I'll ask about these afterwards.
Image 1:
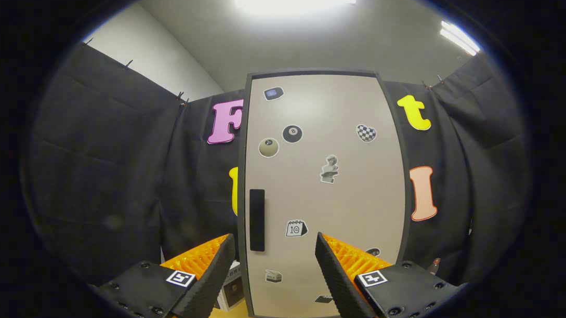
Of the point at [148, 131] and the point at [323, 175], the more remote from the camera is the point at [148, 131].
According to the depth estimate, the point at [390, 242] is 27.7 centimeters from the camera.
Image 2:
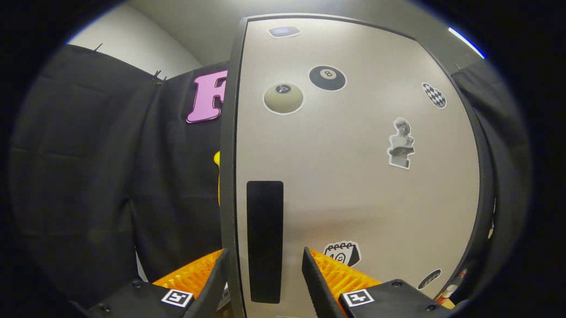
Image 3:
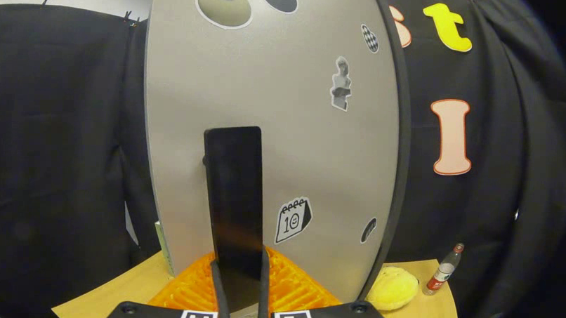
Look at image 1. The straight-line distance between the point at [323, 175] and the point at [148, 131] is 104.5 centimeters.
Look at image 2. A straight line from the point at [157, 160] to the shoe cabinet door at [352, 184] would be 87.3 centimeters long.
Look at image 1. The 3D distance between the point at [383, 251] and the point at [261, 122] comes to 43.7 centimeters.
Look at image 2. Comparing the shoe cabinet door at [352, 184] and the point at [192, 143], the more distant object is the point at [192, 143].
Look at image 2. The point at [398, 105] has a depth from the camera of 16.4 centimeters.
